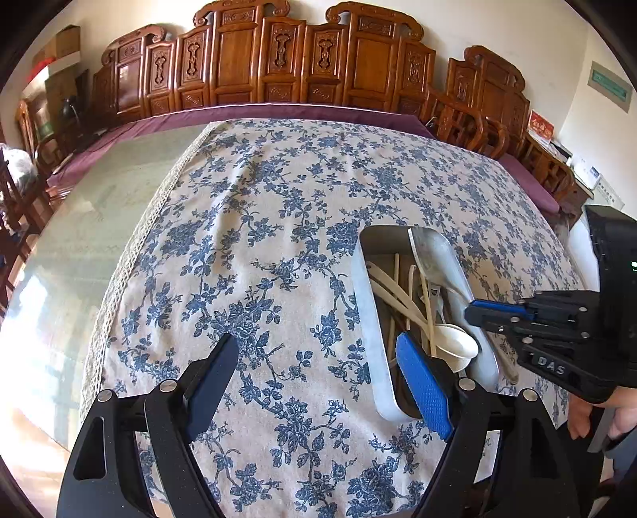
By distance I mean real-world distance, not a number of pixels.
Input: What's the spatial distance between the spot at (489, 324) and the spot at (239, 412)? Roughly is fine.
Output: 23 cm
Input: What's the camera depth reading for the spot at (192, 232)? Roughly is fine.
Output: 32 cm
Input: what is distance of the spot at (286, 155) to the camera
Roughly is fine.
Output: 46 cm
